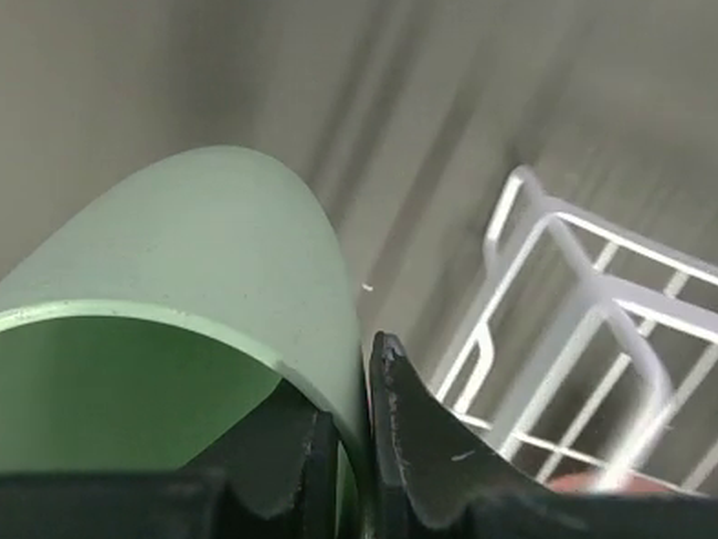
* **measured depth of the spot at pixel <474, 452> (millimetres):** 85
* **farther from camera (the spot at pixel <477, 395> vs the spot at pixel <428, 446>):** spot at pixel <477, 395>
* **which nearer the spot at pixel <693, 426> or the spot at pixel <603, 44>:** spot at pixel <603, 44>
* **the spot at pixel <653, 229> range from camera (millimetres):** 268
